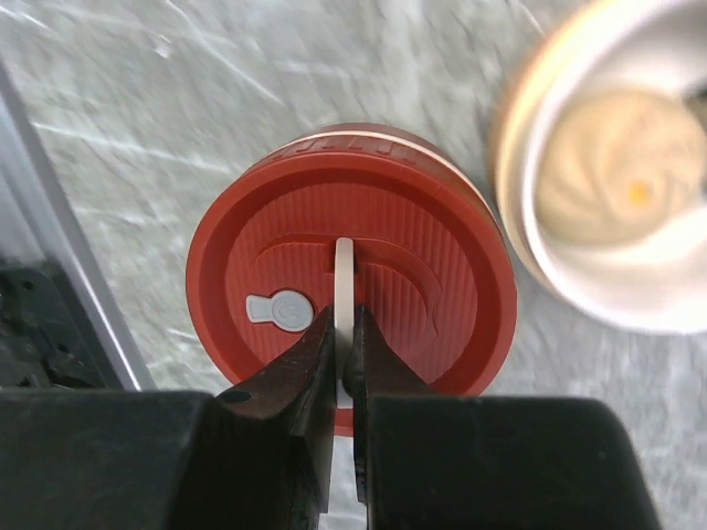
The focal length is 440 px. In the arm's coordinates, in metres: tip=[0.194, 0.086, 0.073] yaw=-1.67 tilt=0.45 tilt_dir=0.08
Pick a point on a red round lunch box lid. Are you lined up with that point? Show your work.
Red round lunch box lid: pixel (371, 184)
Going straight down, the gripper lands at: (363, 242)
Error right in the image ≈ 0.008 m
Error up in the image ≈ 0.045 m
Image right, in the arm's axes = (cos(yaw), sin(yaw)) = (cos(-1.67), sin(-1.67)) = (-0.099, -0.995)
Image up, in the arm's axes = (-sin(yaw), cos(yaw)) = (0.995, -0.099)
Move = error right × image right + error up × image up = 0.008 × (-0.099, -0.995) + 0.045 × (0.995, -0.099) = (0.044, -0.012) m
New position = tip + move = (0.194, 0.086) + (0.044, -0.012) = (0.238, 0.074) m
Length of the move = √(0.044² + (-0.012)²) = 0.046 m
Lined up (within 0.02 m)? 0.046 ≥ 0.02, so no
